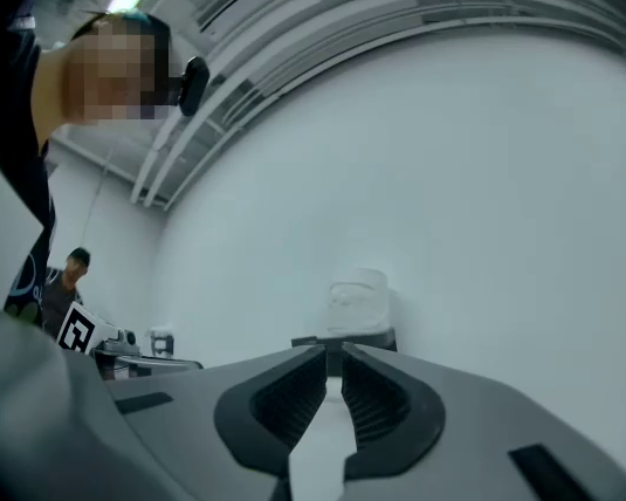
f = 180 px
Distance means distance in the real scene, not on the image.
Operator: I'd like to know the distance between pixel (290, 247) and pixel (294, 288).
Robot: Approx. 12.3cm.
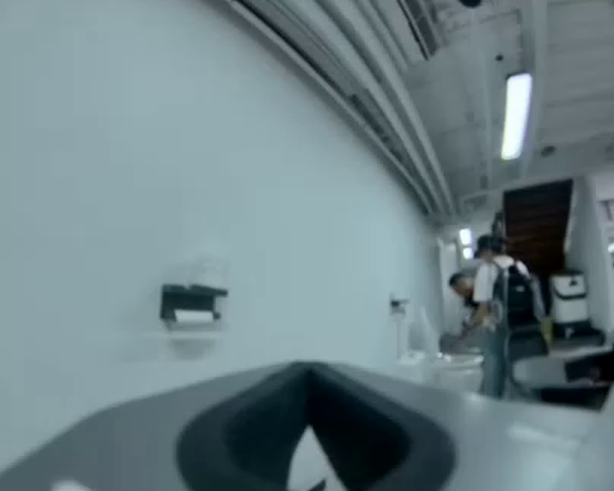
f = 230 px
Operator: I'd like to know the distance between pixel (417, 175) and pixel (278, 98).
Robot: Approx. 238.3cm.
